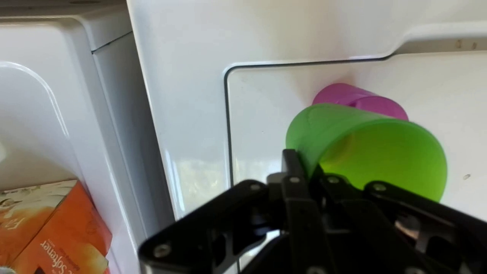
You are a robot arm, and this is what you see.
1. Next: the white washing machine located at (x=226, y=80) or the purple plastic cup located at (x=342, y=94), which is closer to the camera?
The purple plastic cup is in front.
